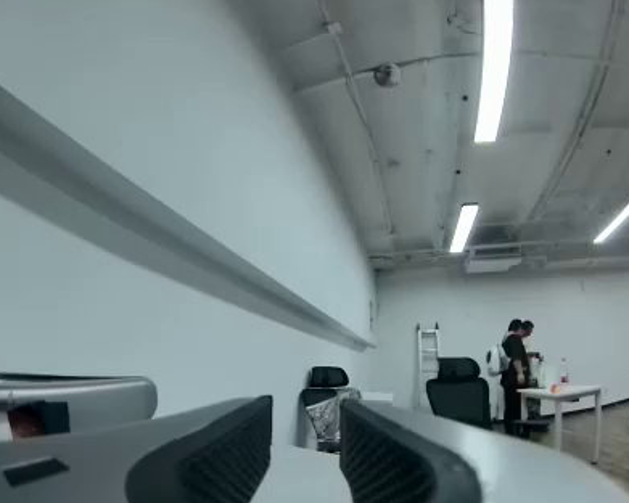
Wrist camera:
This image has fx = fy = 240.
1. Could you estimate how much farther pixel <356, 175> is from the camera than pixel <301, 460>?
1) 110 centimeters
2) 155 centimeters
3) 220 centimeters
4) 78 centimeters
3
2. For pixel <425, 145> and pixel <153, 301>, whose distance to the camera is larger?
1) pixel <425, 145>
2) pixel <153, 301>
1
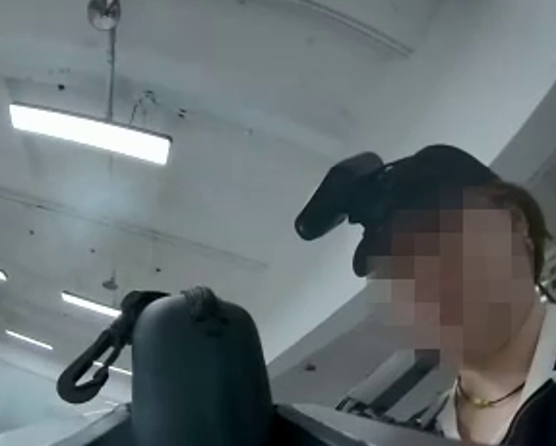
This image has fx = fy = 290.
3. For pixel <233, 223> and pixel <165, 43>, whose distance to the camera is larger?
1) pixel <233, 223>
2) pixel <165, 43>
1
